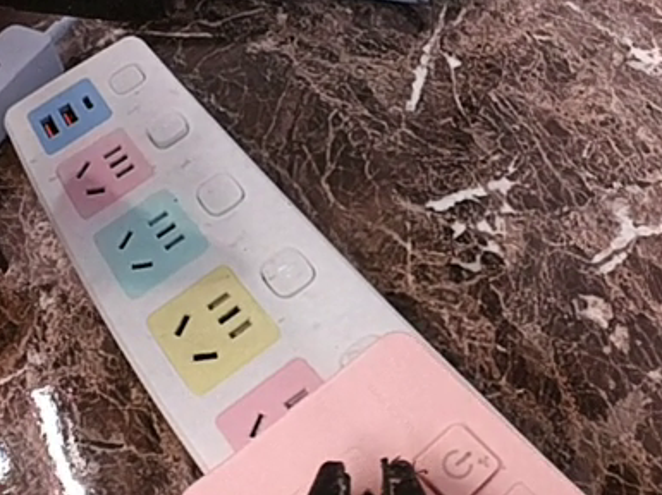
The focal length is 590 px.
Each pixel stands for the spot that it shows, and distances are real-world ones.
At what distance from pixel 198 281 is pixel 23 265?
0.330ft

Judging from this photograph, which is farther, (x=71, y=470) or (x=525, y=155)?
(x=525, y=155)

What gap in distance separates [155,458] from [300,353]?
0.225ft

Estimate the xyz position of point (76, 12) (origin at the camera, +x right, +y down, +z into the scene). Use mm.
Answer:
(-76, -67, 152)

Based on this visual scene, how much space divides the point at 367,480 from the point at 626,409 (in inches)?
5.17

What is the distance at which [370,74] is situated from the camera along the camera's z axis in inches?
11.03

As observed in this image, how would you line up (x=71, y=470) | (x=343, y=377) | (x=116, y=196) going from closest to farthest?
(x=343, y=377) < (x=71, y=470) < (x=116, y=196)

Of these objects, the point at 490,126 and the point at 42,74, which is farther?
the point at 42,74

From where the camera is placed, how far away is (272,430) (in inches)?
4.31

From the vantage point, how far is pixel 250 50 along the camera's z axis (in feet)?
0.97

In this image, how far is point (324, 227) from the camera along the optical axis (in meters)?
0.24

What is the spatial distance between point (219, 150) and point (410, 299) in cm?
9.2

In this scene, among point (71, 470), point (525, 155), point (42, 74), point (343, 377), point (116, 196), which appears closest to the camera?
point (343, 377)

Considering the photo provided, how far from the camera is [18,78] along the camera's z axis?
0.26 m

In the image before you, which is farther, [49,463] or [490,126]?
[490,126]

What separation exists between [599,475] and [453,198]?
12.4 cm

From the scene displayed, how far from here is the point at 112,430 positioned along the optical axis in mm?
198

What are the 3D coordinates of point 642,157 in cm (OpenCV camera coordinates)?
(14.4, -4.0, 24.4)

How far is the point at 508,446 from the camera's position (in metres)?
0.10

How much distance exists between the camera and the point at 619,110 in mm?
259

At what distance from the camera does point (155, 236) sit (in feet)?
0.67

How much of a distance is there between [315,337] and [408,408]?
0.07 meters

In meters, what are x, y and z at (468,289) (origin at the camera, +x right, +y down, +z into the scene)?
(0.052, 0.016, 0.218)
